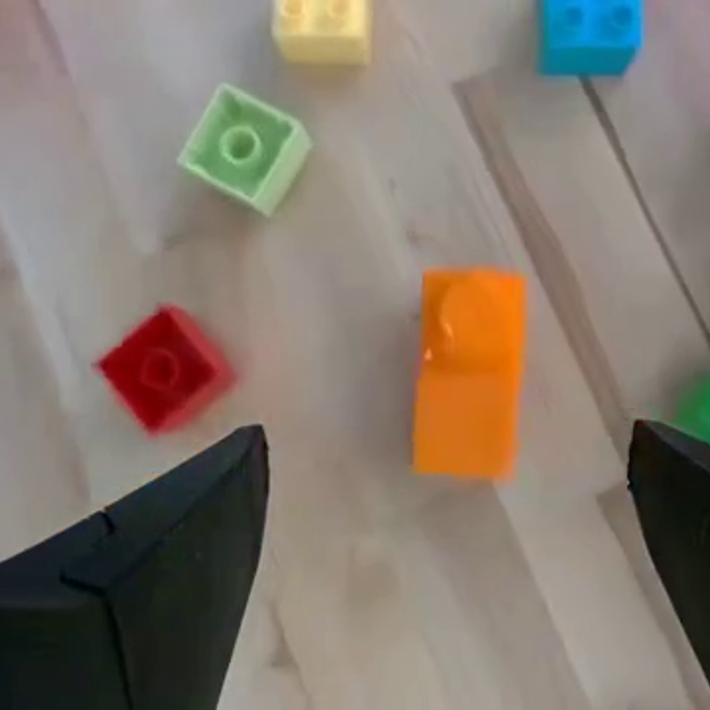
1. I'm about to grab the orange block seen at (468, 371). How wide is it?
about 0.029m
